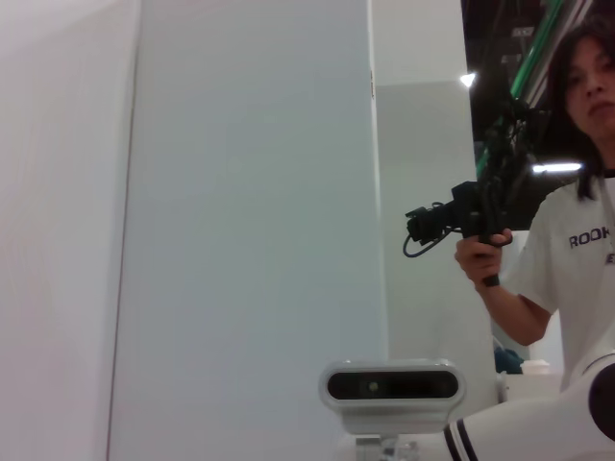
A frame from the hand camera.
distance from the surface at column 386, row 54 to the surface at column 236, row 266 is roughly 1605mm
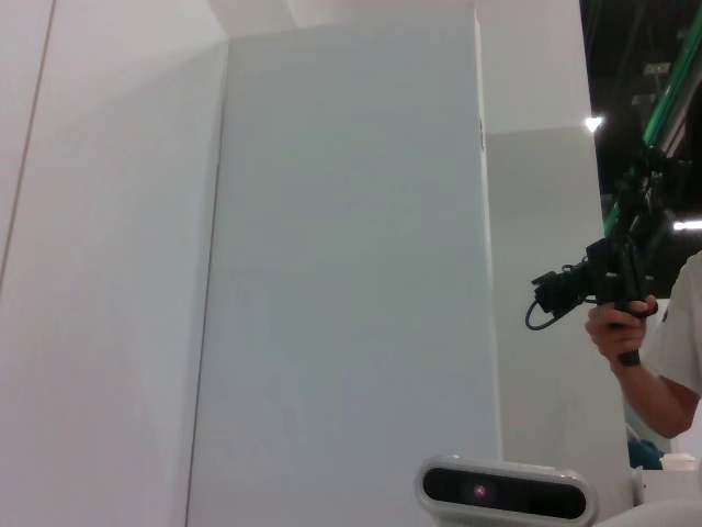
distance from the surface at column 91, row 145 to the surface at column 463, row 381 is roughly 505mm
